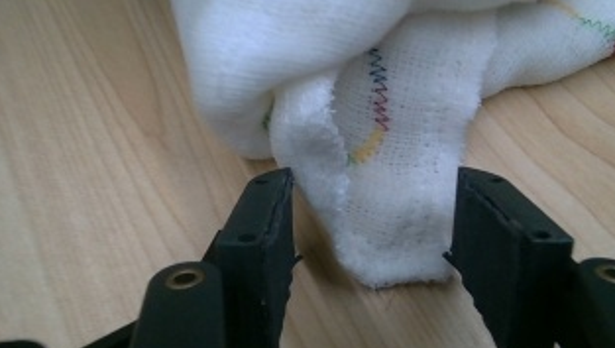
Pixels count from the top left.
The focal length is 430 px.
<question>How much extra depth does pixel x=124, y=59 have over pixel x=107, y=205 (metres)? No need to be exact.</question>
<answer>0.02</answer>
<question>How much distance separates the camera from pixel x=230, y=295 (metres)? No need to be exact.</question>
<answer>0.07</answer>
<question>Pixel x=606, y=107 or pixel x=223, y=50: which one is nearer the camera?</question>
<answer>pixel x=223, y=50</answer>
